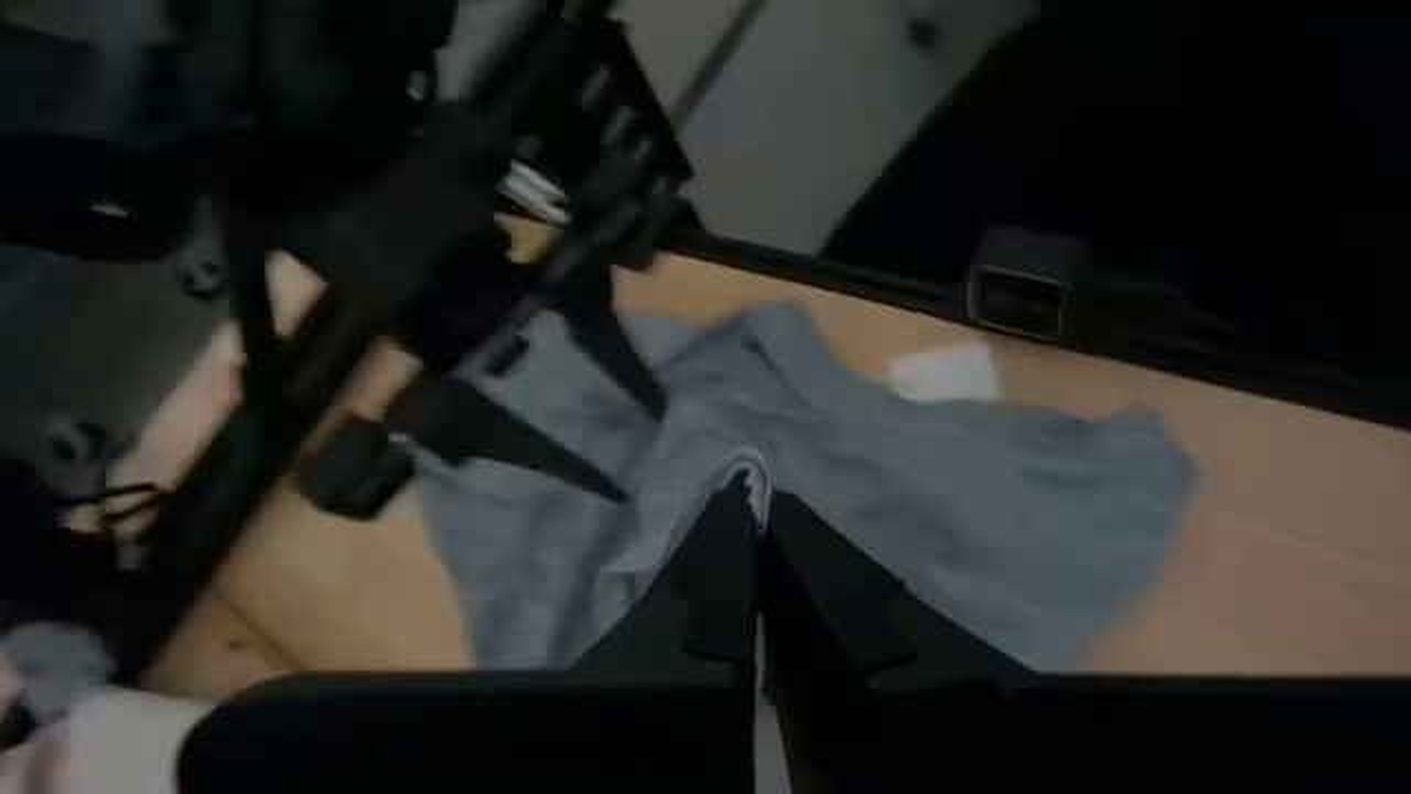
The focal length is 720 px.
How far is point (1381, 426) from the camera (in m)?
0.29
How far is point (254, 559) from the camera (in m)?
0.48
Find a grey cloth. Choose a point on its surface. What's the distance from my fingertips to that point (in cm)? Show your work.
Where the fingertips would meet: at (777, 528), depth ≈ 11.0 cm
Grey cloth: at (1006, 499), depth ≈ 32.8 cm
Ahead = object depth - fingertip depth = 32.8 - 11.0 = 21.8 cm
Right of the fingertips ≈ 12.6 cm
Down from the fingertips ≈ 2.5 cm
Distance = √(ahead² + right² + down²) = √(21.8² + 12.6² + 2.5²) = 25.3 cm
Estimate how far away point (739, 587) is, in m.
0.07
